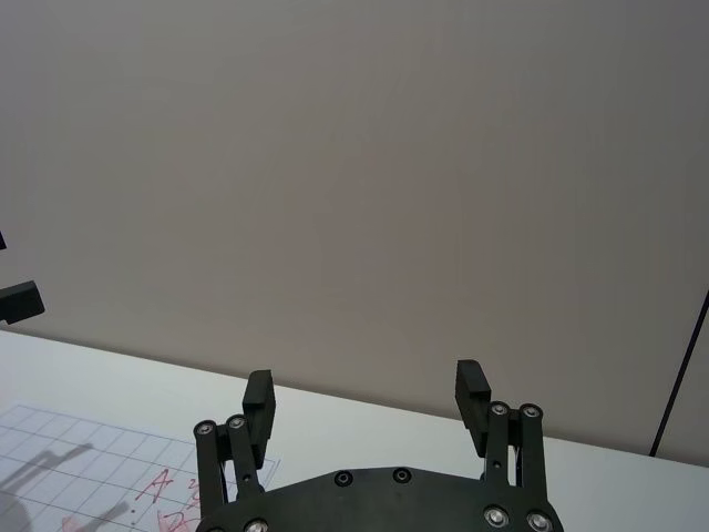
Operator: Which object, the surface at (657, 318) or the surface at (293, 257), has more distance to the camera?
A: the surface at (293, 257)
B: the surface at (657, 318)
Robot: A
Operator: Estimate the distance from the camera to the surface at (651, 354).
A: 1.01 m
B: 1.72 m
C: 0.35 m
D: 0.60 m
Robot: C
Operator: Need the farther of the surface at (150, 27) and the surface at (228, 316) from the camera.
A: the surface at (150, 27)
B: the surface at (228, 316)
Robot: B
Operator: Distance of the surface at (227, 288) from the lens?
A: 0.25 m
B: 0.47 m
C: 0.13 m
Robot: B
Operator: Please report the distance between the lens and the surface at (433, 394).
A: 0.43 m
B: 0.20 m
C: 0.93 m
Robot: A
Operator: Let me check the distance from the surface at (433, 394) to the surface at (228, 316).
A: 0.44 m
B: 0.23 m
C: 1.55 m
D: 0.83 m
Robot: B
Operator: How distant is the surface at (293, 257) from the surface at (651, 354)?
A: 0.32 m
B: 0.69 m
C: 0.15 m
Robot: A
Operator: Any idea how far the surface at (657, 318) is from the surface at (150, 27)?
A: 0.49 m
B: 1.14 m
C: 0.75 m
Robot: A
